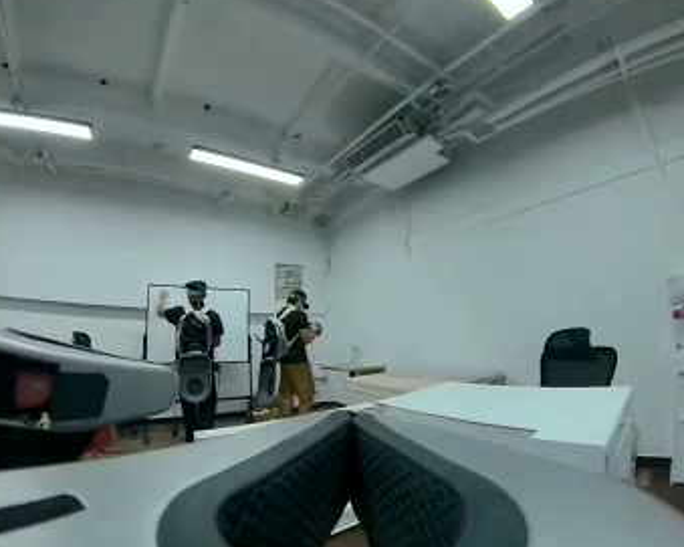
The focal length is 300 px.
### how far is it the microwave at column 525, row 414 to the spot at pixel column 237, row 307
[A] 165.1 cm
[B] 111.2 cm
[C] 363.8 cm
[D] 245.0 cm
[C]

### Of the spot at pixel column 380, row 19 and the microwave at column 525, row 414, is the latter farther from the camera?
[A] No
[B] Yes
[A]

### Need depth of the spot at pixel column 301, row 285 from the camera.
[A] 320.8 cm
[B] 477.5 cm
[B]

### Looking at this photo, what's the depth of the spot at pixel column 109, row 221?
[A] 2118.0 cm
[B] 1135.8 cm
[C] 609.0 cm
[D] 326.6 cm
[D]

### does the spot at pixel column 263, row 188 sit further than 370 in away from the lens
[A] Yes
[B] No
[B]

